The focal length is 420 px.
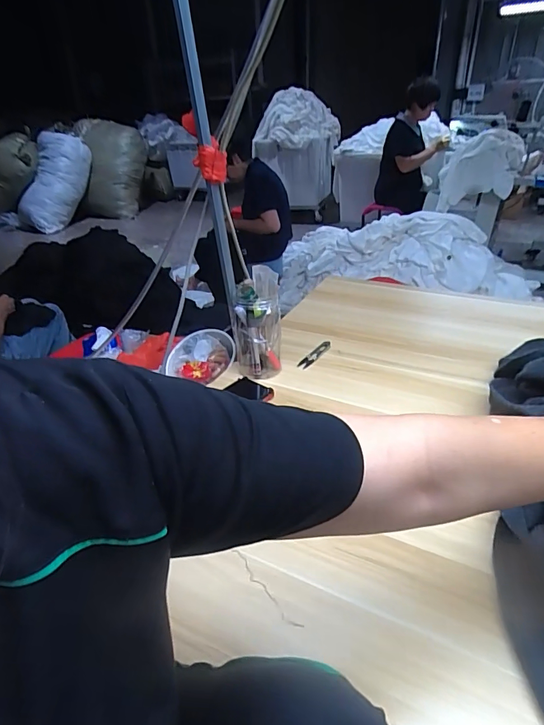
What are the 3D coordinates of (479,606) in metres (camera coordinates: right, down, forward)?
(0.205, 0.240, 0.414)

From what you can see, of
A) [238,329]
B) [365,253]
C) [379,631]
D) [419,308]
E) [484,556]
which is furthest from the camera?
[365,253]

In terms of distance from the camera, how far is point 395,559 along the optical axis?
0.460m

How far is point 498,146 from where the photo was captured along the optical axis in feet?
7.213

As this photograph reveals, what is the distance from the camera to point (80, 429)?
7.30 inches

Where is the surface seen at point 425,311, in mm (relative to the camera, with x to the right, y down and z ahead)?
(355, -117, 971)

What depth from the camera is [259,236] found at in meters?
2.403

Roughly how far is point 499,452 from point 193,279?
274.5 cm

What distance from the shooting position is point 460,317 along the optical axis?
0.931 meters

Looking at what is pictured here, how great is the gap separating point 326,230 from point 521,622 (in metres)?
2.425

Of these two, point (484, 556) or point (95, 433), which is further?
point (484, 556)

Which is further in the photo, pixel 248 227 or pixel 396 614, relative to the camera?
pixel 248 227

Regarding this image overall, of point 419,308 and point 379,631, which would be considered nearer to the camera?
point 379,631

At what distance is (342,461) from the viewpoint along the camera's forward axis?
25.8 centimetres

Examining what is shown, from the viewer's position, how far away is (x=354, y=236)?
2368 mm

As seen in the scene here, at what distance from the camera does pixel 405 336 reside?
867mm

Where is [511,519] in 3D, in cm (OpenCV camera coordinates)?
(25.9, 17.0, 45.4)

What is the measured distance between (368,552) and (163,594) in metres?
0.304

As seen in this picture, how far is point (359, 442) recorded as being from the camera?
0.266 meters

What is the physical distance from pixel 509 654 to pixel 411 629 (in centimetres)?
8.4

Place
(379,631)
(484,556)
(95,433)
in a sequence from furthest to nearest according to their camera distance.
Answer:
1. (484,556)
2. (379,631)
3. (95,433)

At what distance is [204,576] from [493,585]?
299 millimetres

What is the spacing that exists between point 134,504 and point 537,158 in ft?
9.342
